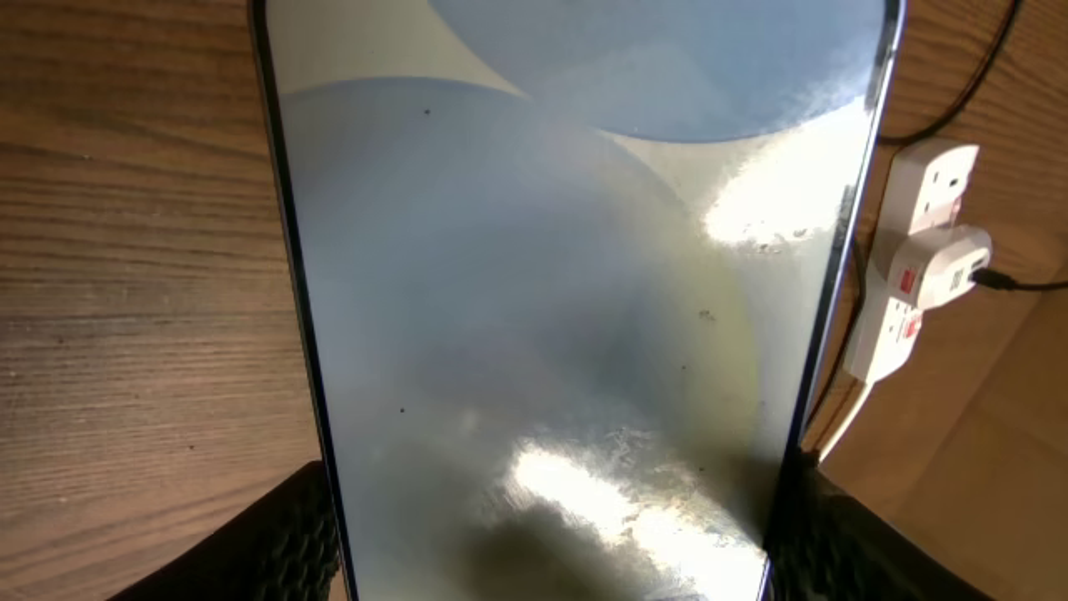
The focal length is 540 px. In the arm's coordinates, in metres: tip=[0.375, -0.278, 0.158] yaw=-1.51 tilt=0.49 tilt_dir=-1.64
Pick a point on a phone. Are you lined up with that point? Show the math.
Phone: pixel (573, 166)
Going straight down, the gripper lands at: (529, 493)
Gap right in the picture ≈ 0.006 m
Gap up in the picture ≈ 0.058 m
Picture right, in the arm's axes = (cos(yaw), sin(yaw)) = (cos(-1.51), sin(-1.51)) = (0.061, -0.998)
Picture up, in the arm's axes = (-sin(yaw), cos(yaw)) = (0.998, 0.061)
Move = gap right * picture right + gap up * picture up = 0.006 * (0.061, -0.998) + 0.058 * (0.998, 0.061) = (0.058, -0.002) m
Target = tip + move = (0.375, -0.278) + (0.058, -0.002) = (0.433, -0.280) m
Length of the move = sqrt(0.058^2 + (-0.002)^2) = 0.058 m
Lined up (within 0.02 m)? 0.058 >= 0.02, so no
